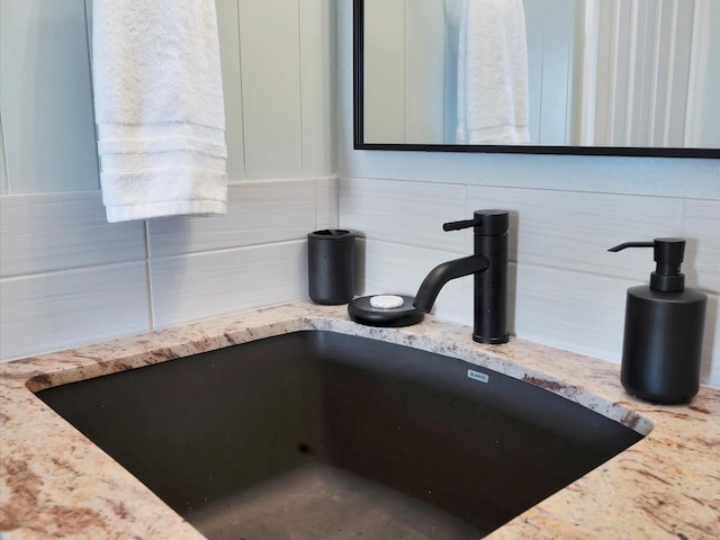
Give the depth of the black toothbrush holder cup relative to the camera. [feet]
Answer: About 4.8 feet from the camera.
From where the camera is, is the black faucet the more distant one compared to the point at [36, 416]? Answer yes or no.
Answer: Yes.
i need the depth for the oval soap dish
[feet]
Answer: The camera is 4.5 feet from the oval soap dish.
